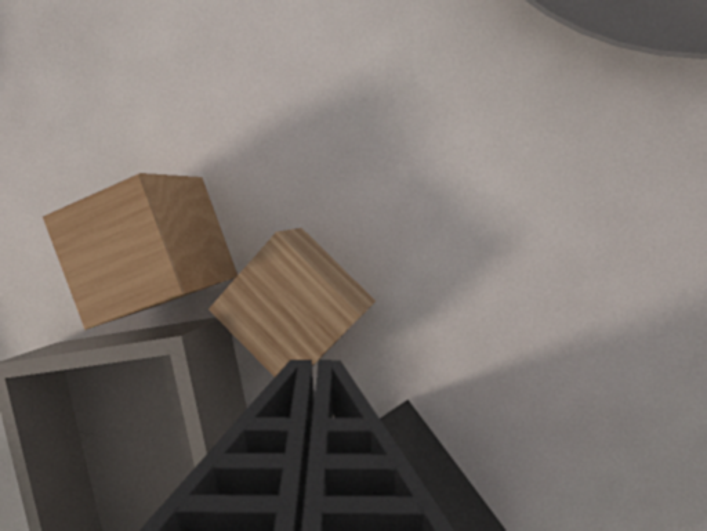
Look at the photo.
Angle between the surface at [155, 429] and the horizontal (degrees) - 0°
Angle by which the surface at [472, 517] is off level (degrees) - 90°
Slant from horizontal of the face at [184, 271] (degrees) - 89°
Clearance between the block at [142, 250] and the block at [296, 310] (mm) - 5 mm
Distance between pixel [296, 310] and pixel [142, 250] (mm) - 44 mm
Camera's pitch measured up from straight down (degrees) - 15°
